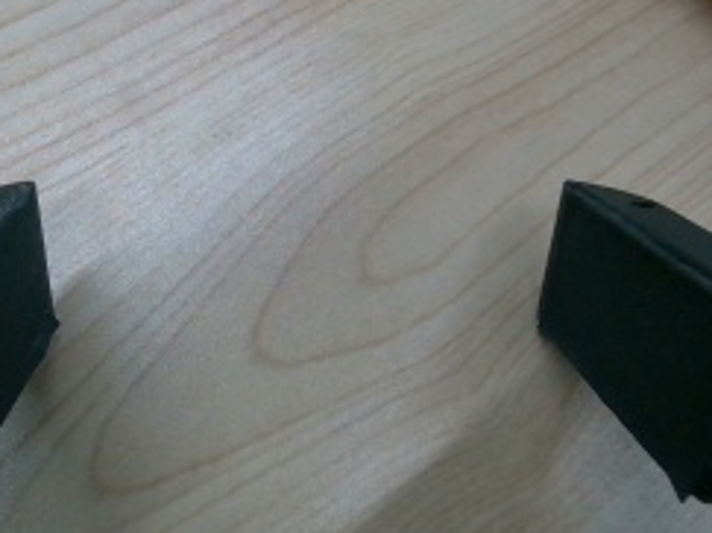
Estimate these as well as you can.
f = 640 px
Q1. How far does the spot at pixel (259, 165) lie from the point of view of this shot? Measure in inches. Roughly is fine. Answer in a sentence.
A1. The distance from the camera to the spot at pixel (259, 165) is 5 inches.

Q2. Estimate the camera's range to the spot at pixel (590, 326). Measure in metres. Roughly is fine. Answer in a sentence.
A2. The depth of the spot at pixel (590, 326) is 0.09 metres.

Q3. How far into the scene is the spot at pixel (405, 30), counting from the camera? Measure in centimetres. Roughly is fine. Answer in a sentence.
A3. The distance between the lens and the spot at pixel (405, 30) is 13 centimetres.

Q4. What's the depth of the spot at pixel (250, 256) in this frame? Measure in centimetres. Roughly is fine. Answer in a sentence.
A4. The depth of the spot at pixel (250, 256) is 11 centimetres.

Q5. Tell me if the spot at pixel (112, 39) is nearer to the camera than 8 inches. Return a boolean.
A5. True

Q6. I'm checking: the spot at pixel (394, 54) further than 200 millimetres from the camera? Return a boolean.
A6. False

